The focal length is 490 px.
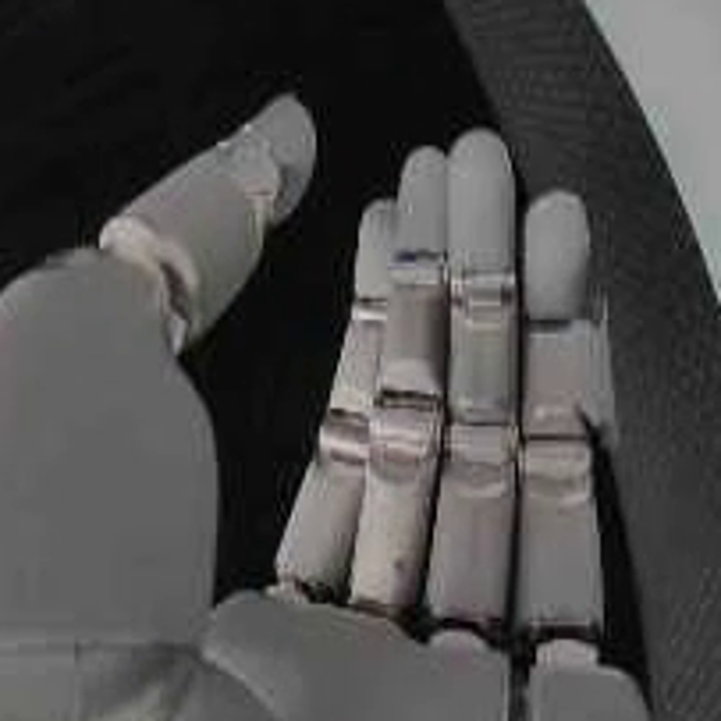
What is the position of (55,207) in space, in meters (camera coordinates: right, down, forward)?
(-0.540, -0.219, 0.735)

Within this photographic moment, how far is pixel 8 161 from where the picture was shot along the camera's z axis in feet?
2.52

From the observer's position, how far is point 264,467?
24.13 inches

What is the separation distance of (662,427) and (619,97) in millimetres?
145

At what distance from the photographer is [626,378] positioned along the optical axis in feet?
0.92

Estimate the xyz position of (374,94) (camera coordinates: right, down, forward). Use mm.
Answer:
(31, -327, 712)

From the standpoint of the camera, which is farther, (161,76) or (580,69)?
(161,76)

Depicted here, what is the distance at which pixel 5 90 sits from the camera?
0.81 meters

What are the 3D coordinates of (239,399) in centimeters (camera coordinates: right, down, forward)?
(-16.2, 4.3, 64.5)

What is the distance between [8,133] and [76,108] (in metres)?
0.18

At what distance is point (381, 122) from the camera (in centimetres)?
70.2

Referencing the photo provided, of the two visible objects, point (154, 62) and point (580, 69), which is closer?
point (580, 69)

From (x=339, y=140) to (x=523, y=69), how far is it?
17.71 inches

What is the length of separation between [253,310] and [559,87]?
492mm

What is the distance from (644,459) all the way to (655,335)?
79 millimetres

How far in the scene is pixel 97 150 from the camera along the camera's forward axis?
74.6 centimetres

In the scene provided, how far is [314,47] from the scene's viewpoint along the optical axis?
2.430 ft

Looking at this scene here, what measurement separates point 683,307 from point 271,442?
493 mm

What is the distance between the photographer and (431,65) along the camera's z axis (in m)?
0.71

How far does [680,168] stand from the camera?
189mm
